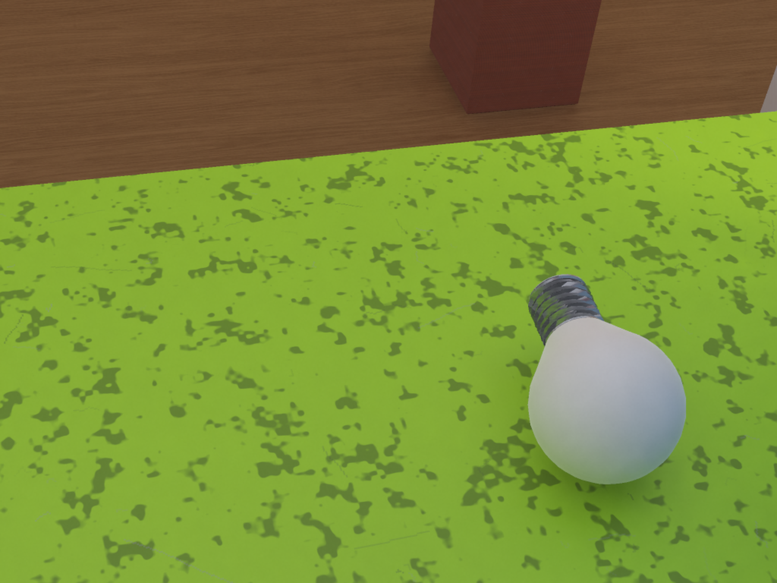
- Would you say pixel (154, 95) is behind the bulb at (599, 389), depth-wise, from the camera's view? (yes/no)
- Yes.
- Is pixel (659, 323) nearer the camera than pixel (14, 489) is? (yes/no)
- No.
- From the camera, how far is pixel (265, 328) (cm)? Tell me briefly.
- About 47.4 cm from the camera.
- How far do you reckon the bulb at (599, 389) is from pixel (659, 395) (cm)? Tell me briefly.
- It's about 2.1 cm.
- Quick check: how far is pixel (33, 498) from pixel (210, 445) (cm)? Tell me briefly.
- Approximately 6.6 cm.
